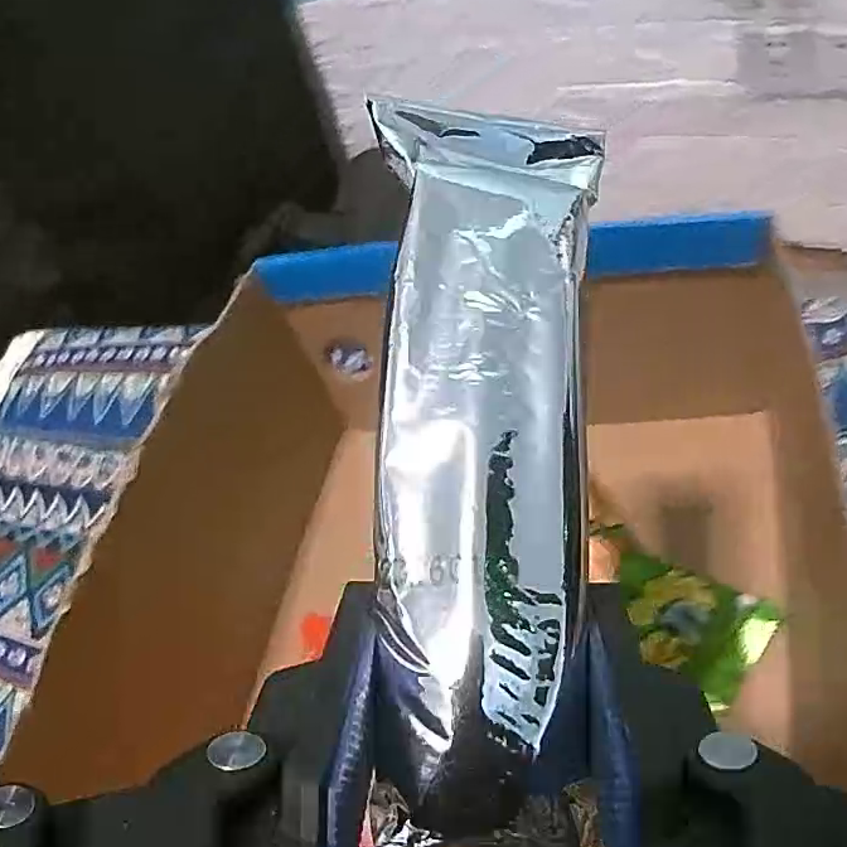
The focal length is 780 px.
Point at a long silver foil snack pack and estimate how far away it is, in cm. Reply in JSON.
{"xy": [482, 382], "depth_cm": 11.5}
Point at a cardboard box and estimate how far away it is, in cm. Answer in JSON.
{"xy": [243, 513], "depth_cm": 32.2}
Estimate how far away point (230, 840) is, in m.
0.068
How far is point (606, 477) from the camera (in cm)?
35.5
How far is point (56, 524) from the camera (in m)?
0.412
